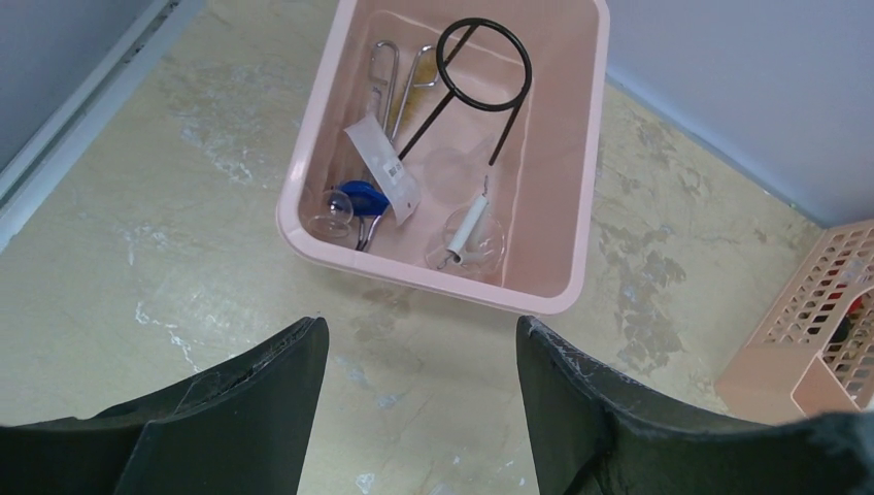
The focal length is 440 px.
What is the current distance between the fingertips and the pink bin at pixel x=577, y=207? Distance is 220 millimetres.
